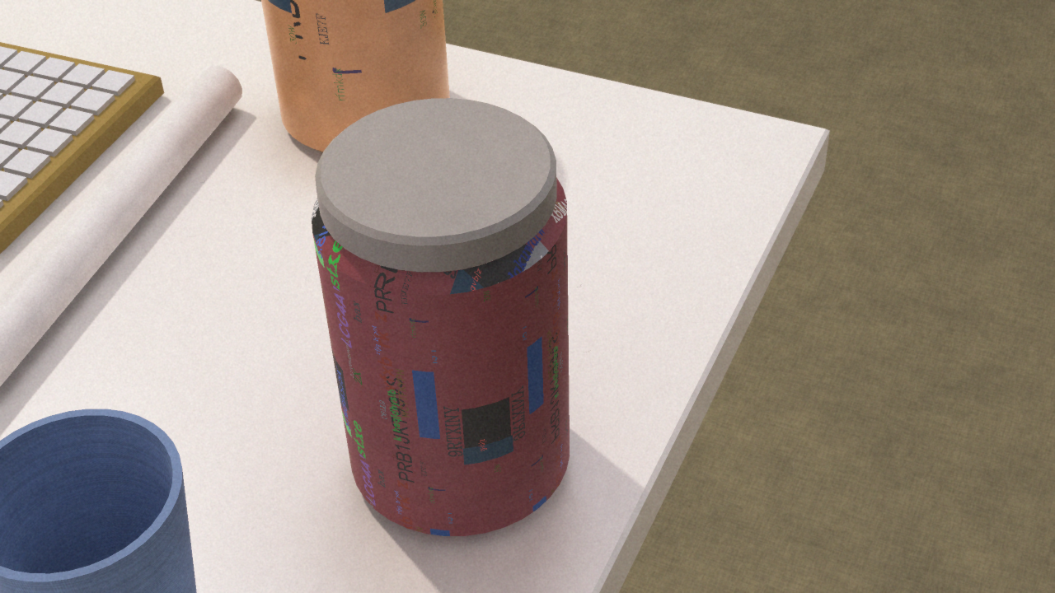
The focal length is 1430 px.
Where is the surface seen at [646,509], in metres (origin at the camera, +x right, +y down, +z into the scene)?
(0.048, 0.085, 0.572)

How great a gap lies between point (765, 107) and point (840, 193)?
0.201 m

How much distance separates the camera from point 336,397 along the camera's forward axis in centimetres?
61.0

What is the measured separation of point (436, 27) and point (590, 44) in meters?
1.351

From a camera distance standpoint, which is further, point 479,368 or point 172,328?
point 172,328

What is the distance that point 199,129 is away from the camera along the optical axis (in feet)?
2.392

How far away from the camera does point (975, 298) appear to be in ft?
5.318

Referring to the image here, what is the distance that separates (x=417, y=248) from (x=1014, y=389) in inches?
47.24

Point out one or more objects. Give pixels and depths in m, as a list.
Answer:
- jar (447, 311): 0.467 m

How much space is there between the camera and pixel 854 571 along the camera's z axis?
1.346m

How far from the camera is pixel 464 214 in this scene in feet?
1.512

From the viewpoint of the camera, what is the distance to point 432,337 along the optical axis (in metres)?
0.475

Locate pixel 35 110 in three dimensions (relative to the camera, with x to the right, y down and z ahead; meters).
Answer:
(-0.256, -0.097, 0.746)

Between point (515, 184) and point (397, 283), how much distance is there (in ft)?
0.166

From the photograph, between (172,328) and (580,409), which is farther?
(172,328)

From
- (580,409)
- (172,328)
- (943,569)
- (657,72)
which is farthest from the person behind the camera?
(657,72)

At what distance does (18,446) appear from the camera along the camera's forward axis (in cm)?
46.6

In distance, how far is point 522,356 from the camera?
494mm
